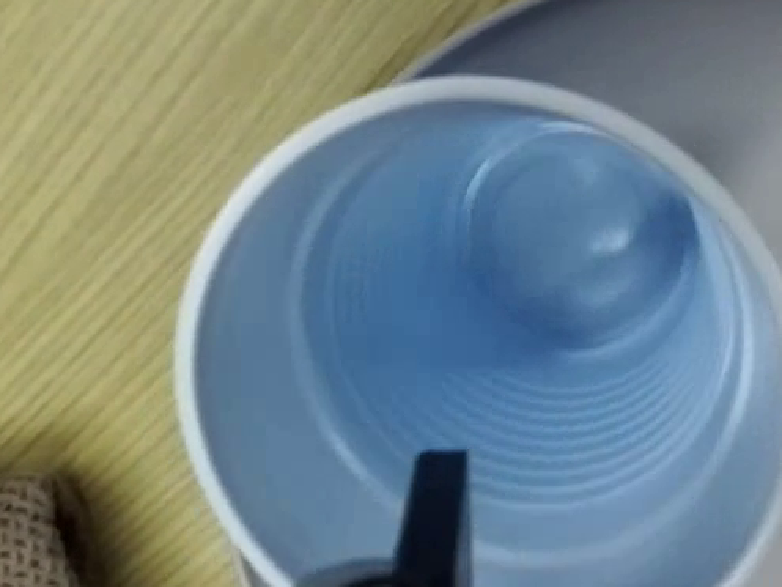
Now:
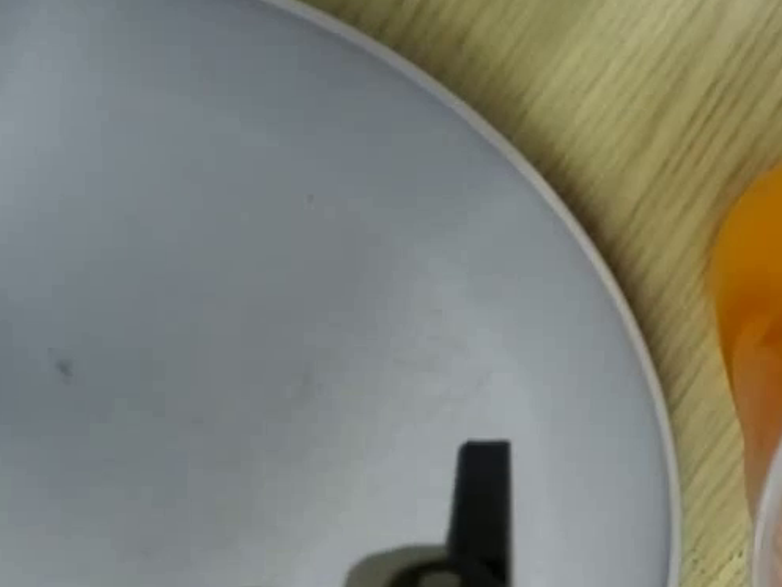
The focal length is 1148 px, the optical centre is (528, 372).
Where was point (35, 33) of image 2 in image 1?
out of view
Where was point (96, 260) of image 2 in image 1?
out of view
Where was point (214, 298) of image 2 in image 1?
out of view
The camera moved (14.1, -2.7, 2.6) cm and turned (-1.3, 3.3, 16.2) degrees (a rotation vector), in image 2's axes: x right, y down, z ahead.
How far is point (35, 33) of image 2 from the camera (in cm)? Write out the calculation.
In image 1: out of view, so can't triangulate
Depth ≈ 22.7 cm
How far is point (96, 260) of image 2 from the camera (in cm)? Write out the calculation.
In image 1: out of view, so can't triangulate
Depth ≈ 24.7 cm
